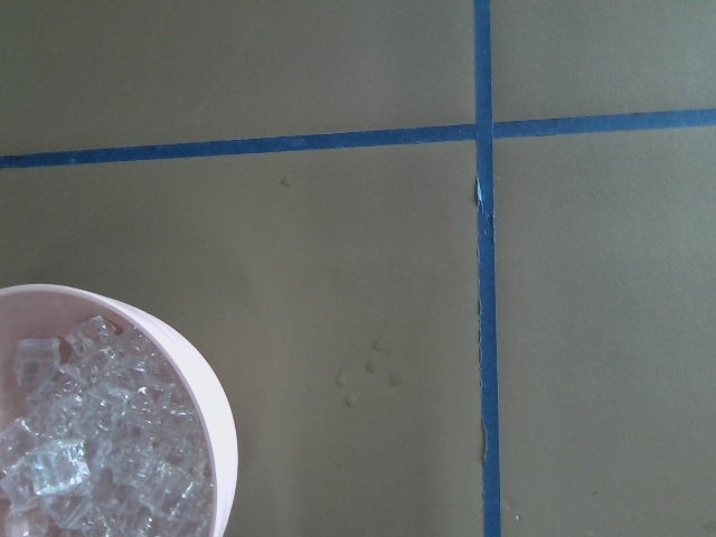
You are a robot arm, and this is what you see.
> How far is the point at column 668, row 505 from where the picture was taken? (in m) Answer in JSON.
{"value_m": 0.304}
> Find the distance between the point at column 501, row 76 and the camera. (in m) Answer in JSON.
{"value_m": 0.327}
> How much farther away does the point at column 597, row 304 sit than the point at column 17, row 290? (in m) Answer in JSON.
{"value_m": 0.047}
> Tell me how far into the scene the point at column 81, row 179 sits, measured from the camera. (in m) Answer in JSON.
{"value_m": 0.373}
